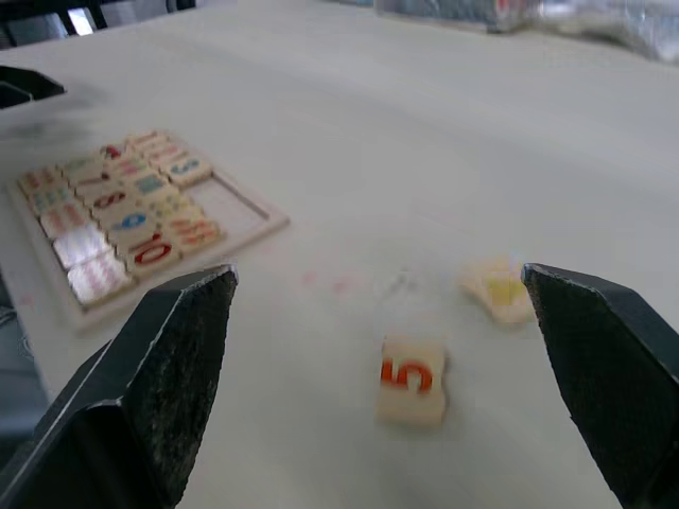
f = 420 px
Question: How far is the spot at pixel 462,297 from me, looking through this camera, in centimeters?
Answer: Around 20.3 cm

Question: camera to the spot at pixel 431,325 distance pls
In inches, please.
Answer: Around 7.5 in

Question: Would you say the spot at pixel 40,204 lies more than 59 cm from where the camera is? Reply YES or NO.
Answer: NO

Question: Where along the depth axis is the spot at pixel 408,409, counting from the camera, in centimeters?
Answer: Around 16.0 cm

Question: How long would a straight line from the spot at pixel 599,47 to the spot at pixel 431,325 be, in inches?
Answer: Around 19.1 in

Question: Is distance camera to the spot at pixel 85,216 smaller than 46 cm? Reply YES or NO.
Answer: YES

